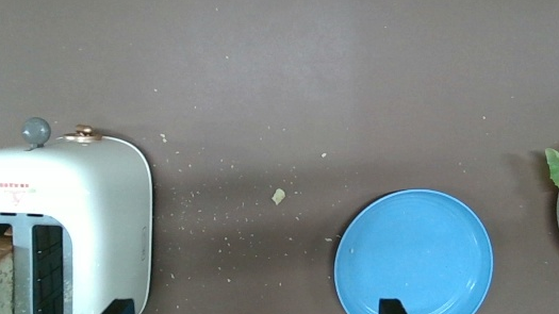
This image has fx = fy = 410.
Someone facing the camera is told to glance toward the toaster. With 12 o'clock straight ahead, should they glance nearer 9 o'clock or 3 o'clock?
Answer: 3 o'clock
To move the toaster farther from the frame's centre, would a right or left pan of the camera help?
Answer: Right
